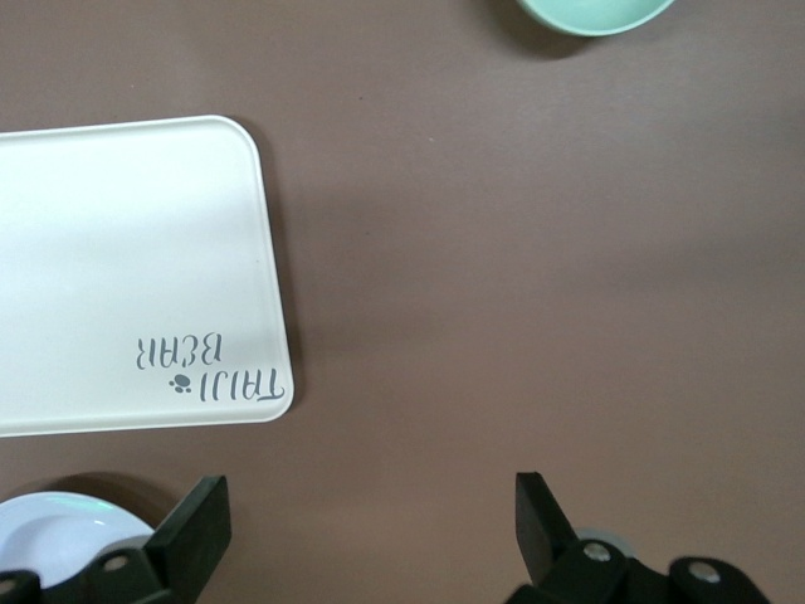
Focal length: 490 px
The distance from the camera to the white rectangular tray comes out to 0.424 metres.
